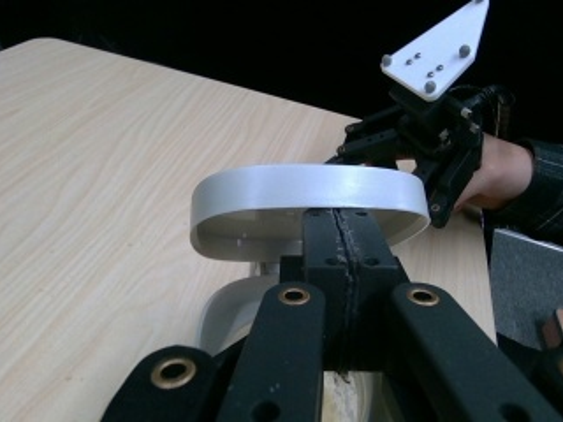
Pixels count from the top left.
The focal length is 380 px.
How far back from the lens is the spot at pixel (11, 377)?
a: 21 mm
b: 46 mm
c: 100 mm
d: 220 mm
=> d
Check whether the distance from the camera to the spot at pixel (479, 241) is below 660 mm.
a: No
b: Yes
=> b
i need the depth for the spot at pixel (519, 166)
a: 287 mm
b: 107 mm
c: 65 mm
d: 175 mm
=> a
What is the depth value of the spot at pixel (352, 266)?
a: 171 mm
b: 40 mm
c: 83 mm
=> c
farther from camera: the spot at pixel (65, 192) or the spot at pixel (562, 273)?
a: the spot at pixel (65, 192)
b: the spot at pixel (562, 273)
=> b
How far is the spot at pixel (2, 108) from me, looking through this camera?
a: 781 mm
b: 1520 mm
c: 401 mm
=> c
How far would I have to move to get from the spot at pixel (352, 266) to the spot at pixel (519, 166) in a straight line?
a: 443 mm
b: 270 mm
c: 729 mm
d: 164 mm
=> b
